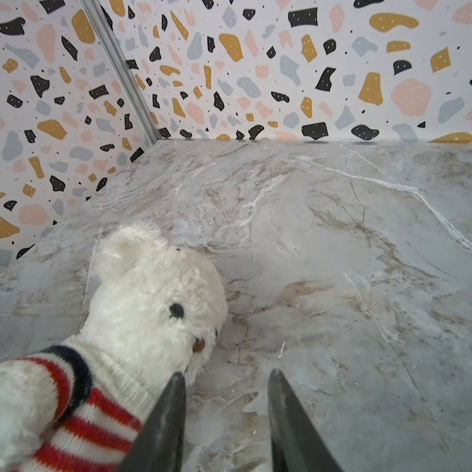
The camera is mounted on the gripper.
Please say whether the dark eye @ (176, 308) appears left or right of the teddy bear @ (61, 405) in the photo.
Right.
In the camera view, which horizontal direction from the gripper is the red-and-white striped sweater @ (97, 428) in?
Left.
